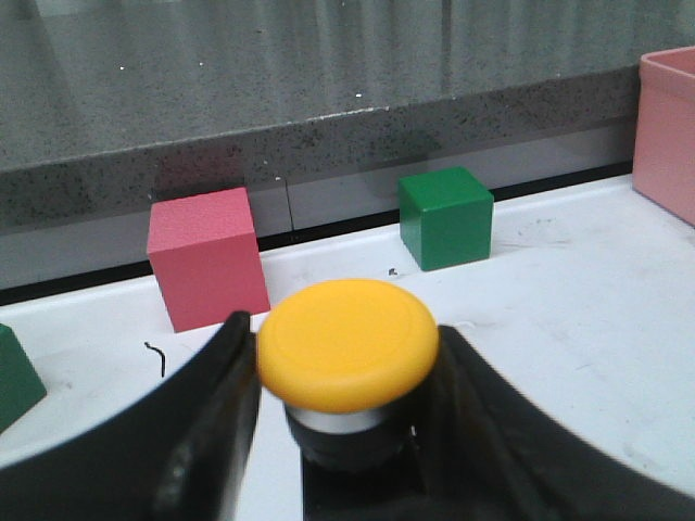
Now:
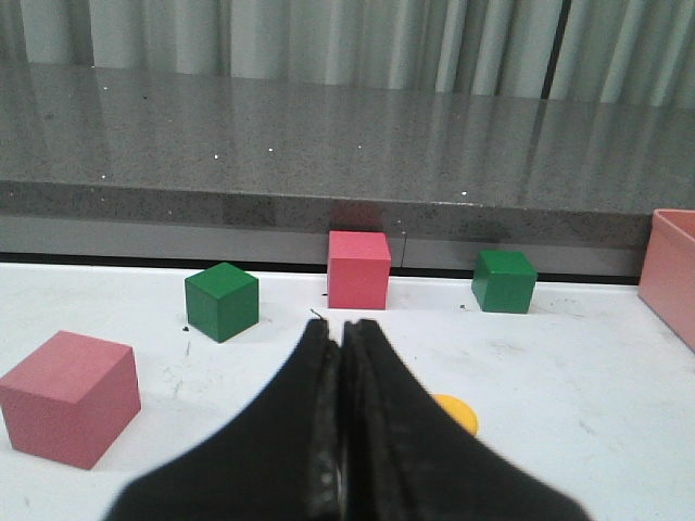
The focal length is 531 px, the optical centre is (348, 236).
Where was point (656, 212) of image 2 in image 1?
[644, 59]
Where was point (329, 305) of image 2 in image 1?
[175, 328]
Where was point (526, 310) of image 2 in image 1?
[487, 254]
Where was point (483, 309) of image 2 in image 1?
[424, 269]
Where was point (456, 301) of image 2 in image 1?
[382, 264]
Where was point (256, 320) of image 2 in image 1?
[42, 392]
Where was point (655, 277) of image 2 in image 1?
[656, 155]
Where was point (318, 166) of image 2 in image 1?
[128, 103]
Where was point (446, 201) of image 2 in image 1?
[332, 112]
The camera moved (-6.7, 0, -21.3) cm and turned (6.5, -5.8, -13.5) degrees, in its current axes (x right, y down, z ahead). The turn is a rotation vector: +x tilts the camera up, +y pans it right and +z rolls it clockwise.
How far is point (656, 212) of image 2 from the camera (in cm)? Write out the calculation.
Same point in image 1: (644, 59)
Lens distortion: small
With the camera's turn undone = (644, 59) rotated by (-6.5, 5.8, 13.5) degrees = (739, 196)
Shift in x = 739 − 656 = 83 px
Pixels from centre = 739 − 348 = 391 px
Depth = (focal length × move right − pixels from centre × move ahead) / shift = (531 × (-6.7) − 391 × (-21.3)) / 83 = (-3557.7 − (-8328.3)) / 83 = 4770.6 / 83 = 57.5 cm
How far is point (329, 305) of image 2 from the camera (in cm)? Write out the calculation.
Same point in image 1: (175, 328)
Lens distortion: small
With the camera's turn undone = (175, 328) rotated by (-6.5, 5.8, 13.5) degrees = (206, 350)
Shift in x = 206 − 329 = -123 px
Pixels from centre = 206 − 348 = -142 px
Depth = (focal length × move right − pixels from centre × move ahead) / shift = (531 × (-6.7) − (-142) × (-21.3)) / (-123) = (-3557.7 − 3024.6) / (-123) = -6582.3 / (-123) = 53.5 cm
